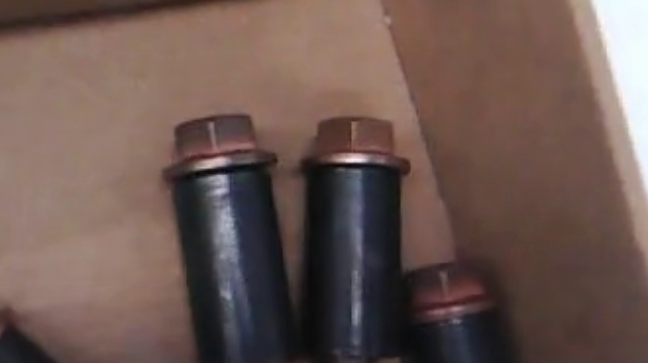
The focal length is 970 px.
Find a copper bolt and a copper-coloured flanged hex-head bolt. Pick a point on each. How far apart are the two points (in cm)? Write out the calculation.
Copper bolt: at (450, 289), depth ≈ 17.8 cm
Copper-coloured flanged hex-head bolt: at (218, 171), depth ≈ 16.9 cm
Offset in the image plane ≈ 4.8 cm
Depth offset = 17.8 − 16.9 = 0.9 cm
Straight-line distance = √(offset in the image plane² + depth offset²) = √(4.8² + 0.9²) = 4.9 cm
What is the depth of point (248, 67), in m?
0.188
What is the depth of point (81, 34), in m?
0.178
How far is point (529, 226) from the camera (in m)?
0.164
